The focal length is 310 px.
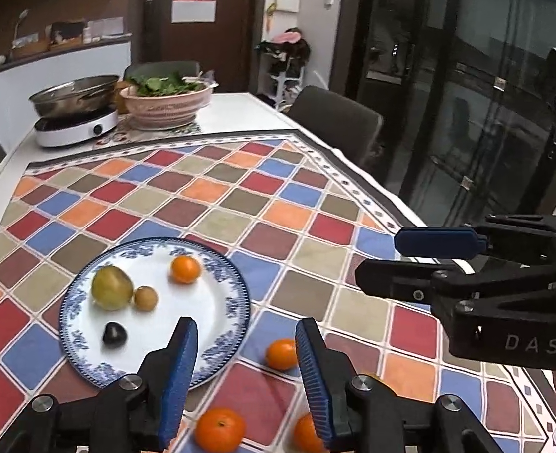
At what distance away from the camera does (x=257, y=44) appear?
6.743 feet

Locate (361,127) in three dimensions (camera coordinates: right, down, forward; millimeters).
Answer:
(228, -268, 776)

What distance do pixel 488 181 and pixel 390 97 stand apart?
121.0 cm

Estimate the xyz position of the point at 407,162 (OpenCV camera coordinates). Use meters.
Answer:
(0.736, -0.367, 1.602)

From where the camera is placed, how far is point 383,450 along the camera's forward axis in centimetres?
5.0

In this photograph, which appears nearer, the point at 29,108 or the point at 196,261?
the point at 196,261

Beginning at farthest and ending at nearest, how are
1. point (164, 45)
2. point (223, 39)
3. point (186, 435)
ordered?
point (223, 39)
point (164, 45)
point (186, 435)

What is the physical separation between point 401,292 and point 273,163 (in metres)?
0.556

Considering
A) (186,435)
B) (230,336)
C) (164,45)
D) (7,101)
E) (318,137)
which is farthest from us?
(164,45)

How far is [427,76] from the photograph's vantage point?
1.322m

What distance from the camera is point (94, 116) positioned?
0.647 metres

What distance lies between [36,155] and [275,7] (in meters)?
2.076

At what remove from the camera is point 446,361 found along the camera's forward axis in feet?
0.996

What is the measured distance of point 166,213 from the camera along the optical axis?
45.7 centimetres

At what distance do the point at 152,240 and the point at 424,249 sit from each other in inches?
13.07

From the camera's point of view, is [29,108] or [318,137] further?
[29,108]

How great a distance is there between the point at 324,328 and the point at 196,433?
0.597 feet

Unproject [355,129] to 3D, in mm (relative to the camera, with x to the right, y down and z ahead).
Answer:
(214, -265, 789)

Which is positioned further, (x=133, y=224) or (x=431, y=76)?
(x=431, y=76)

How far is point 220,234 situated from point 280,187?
0.179 metres

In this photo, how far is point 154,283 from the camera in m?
0.339

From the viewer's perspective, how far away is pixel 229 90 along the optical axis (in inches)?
92.83

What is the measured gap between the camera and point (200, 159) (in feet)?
2.042
